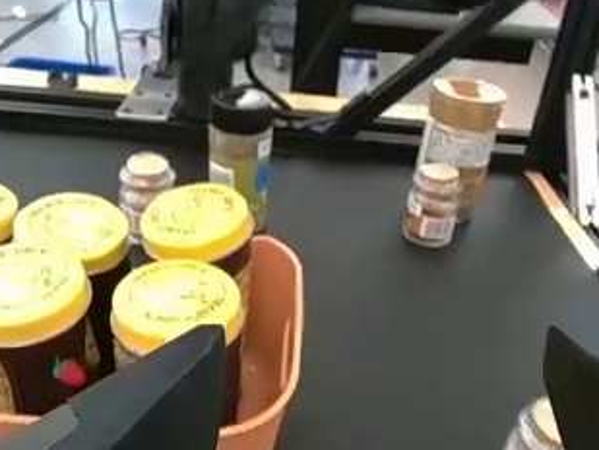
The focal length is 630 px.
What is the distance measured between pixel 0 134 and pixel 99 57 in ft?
9.525

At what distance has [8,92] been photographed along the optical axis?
0.674 metres

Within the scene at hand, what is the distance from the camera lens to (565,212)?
582mm

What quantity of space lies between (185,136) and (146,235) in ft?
1.219

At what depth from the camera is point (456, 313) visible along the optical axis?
432mm

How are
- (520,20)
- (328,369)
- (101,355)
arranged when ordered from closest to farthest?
1. (101,355)
2. (328,369)
3. (520,20)

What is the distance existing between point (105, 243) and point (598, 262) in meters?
0.402

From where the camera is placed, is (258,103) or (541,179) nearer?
(258,103)

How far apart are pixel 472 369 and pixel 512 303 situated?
8.6 cm

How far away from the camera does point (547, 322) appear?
43.1 centimetres

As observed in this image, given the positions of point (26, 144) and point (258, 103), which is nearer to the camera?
point (258, 103)

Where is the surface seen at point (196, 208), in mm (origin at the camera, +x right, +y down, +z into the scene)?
(-47, -7, 293)

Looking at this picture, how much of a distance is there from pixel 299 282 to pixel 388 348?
4.64 inches

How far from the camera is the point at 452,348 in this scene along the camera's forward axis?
0.398m

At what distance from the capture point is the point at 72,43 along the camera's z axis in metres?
3.444

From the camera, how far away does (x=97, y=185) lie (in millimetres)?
545

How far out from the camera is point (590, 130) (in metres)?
0.595

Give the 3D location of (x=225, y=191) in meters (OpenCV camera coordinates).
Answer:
(-0.035, -0.016, 0.307)

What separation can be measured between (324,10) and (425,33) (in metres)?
0.163

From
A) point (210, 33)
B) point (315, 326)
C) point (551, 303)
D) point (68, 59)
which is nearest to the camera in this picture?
point (210, 33)

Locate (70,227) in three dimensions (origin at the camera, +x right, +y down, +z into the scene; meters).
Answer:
(-0.102, 0.002, 0.285)

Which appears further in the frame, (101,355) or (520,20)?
(520,20)

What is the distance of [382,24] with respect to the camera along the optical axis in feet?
3.131
